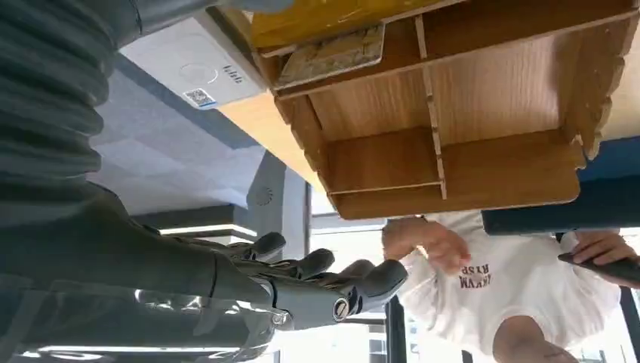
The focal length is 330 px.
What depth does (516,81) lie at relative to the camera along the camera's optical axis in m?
0.239

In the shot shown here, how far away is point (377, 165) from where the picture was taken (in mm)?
283

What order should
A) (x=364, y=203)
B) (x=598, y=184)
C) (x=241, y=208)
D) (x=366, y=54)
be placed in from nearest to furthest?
(x=366, y=54), (x=364, y=203), (x=598, y=184), (x=241, y=208)

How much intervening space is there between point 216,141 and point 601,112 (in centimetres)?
206.6

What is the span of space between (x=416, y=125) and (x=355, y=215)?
96 mm

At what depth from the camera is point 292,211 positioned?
4.917 feet

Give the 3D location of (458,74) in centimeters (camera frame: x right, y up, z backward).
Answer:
(10.3, 8.1, -24.2)

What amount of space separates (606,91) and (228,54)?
0.847 feet

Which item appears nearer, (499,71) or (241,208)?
(499,71)

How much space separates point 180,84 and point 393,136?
19.8 cm

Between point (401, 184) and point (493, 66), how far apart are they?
0.357ft

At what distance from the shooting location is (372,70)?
20.3 cm

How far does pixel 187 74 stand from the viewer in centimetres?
28.3

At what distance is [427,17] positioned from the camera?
20.3 centimetres

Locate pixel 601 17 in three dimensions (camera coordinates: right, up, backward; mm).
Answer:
(139, 82, -160)

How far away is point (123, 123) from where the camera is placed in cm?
189.4

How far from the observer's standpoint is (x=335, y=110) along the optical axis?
28.3 cm

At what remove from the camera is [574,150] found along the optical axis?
0.825 feet

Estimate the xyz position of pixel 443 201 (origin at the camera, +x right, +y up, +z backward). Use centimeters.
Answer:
(10.4, -1.5, -27.6)

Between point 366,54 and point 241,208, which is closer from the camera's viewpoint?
point 366,54

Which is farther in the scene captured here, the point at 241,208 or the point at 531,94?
the point at 241,208

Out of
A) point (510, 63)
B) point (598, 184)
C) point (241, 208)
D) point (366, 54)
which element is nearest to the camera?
point (366, 54)

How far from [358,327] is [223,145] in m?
2.299
